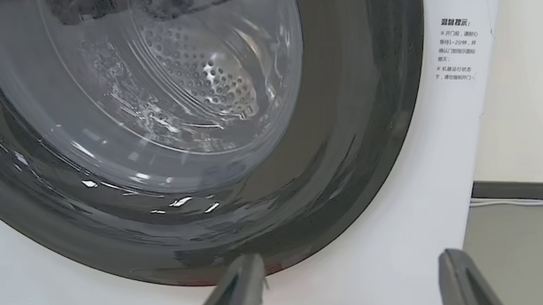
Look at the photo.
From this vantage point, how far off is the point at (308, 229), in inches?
17 in
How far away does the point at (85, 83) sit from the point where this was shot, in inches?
19 in
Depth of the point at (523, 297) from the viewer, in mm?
648 mm
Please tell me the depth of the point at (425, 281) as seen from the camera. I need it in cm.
44 cm
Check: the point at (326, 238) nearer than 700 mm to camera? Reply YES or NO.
YES
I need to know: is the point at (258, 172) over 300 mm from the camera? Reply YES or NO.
YES
